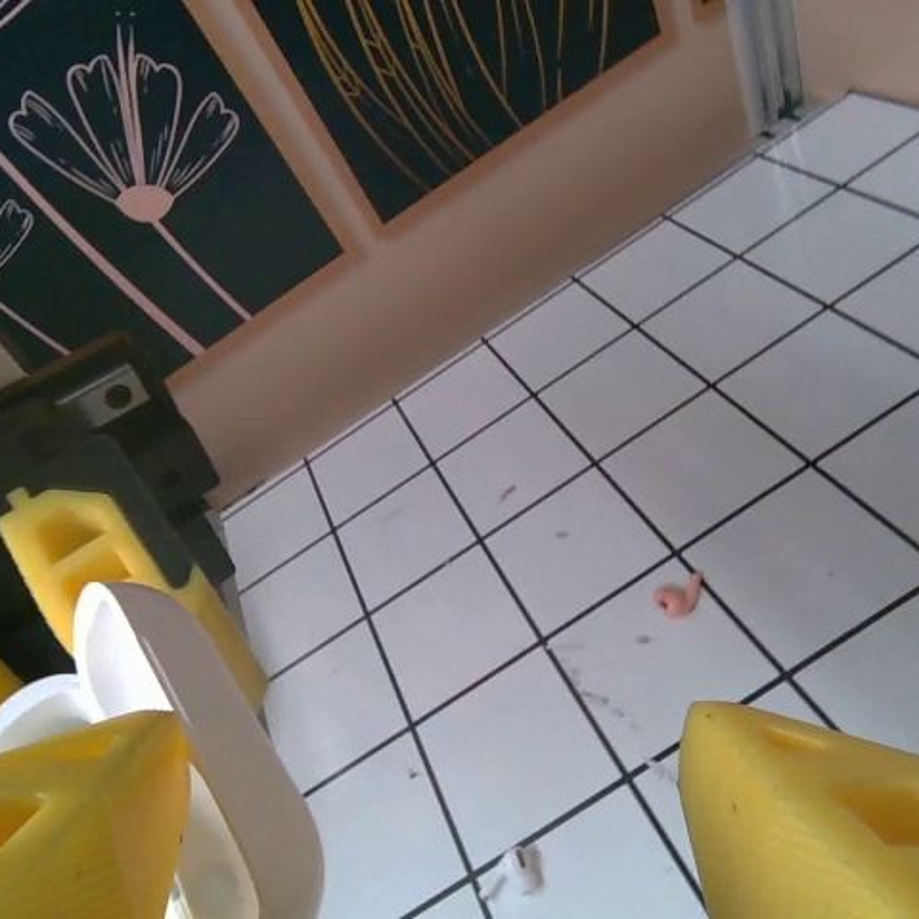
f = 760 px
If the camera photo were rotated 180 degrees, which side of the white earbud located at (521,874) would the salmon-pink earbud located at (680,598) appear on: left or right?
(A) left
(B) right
(A)
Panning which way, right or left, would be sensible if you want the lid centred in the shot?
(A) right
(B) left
(B)
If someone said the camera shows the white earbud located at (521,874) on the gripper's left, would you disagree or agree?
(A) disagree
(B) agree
(A)
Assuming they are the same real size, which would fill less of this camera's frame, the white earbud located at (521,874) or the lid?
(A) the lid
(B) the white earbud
(B)
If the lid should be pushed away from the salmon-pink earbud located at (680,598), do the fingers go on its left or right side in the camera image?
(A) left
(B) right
(B)
